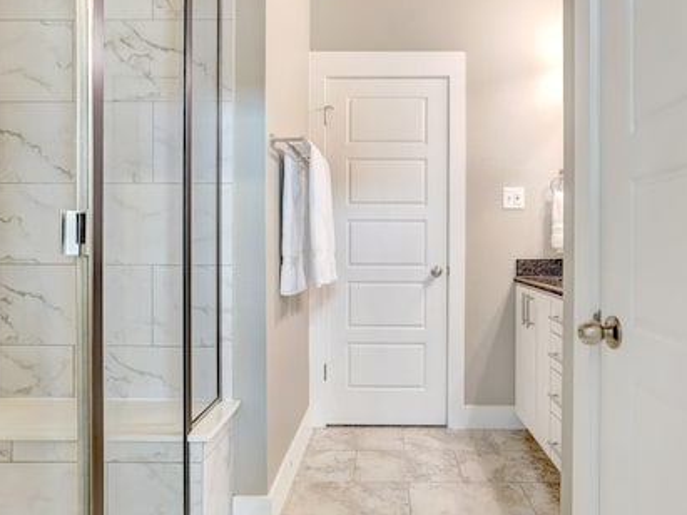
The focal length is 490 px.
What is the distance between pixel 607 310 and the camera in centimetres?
95

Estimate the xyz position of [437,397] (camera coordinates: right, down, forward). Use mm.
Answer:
(559, 820, 2842)

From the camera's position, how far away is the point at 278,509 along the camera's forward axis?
1.94 m

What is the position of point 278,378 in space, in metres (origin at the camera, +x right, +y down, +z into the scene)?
(-0.25, 0.49, 2.04)

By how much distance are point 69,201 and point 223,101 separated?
66 centimetres

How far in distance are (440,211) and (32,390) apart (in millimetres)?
2033

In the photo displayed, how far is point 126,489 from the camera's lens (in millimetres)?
1467

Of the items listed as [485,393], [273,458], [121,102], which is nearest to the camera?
[121,102]

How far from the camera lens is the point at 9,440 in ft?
5.20

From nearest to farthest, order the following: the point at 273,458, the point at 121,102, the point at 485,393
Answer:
the point at 121,102 < the point at 273,458 < the point at 485,393

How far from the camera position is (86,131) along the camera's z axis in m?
1.28

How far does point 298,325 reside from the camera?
249cm

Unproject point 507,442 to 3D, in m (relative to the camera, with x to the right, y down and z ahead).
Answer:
(0.89, 1.00, 2.58)

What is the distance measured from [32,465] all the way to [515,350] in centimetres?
222

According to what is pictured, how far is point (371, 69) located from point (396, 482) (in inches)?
85.6

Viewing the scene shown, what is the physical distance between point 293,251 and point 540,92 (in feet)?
5.81

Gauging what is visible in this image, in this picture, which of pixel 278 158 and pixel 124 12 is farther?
pixel 278 158

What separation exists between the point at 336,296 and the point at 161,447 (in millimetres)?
1464

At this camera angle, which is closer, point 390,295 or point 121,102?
point 121,102

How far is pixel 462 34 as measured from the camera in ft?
9.11

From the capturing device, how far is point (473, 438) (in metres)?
2.64

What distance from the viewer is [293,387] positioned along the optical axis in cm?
239

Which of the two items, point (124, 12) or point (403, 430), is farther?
point (403, 430)
